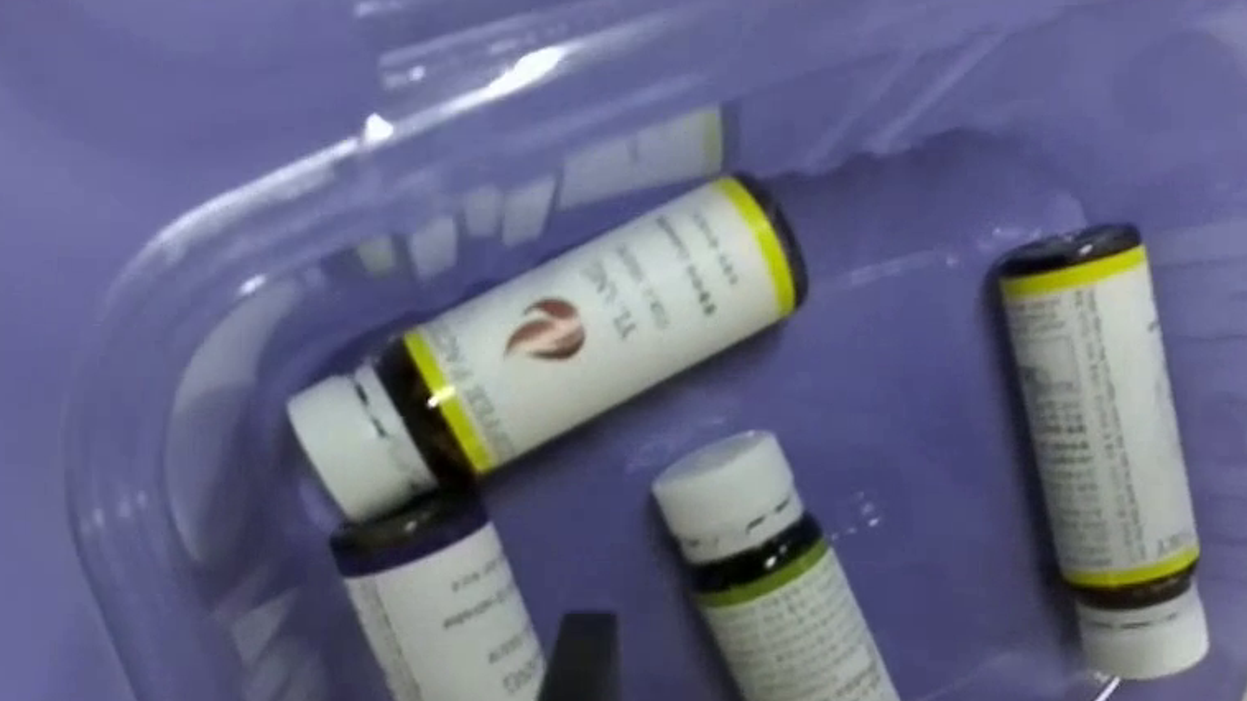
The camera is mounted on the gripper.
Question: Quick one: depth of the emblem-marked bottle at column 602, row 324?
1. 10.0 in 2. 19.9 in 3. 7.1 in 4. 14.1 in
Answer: 3

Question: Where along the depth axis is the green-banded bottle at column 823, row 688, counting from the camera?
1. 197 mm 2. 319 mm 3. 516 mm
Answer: 1

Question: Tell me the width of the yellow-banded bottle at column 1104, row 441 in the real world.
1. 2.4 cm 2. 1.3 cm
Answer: 1

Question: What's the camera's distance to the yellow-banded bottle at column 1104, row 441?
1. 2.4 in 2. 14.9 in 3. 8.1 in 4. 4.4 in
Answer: 3

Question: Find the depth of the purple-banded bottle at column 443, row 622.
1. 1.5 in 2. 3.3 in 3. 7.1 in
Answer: 3

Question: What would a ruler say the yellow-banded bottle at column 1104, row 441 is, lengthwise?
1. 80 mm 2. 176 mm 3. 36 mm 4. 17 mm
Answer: 1

